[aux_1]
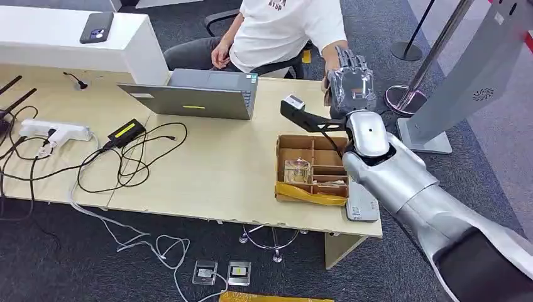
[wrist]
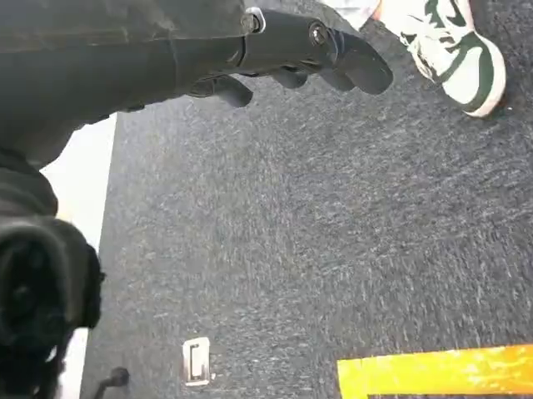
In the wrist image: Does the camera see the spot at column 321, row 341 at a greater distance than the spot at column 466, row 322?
Yes.
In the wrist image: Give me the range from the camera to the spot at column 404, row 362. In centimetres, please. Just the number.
57.0
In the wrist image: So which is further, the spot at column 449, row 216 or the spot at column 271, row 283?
spot at column 271, row 283
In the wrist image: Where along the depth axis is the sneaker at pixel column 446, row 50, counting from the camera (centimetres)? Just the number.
51.7
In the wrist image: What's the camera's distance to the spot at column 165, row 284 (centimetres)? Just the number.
120.6
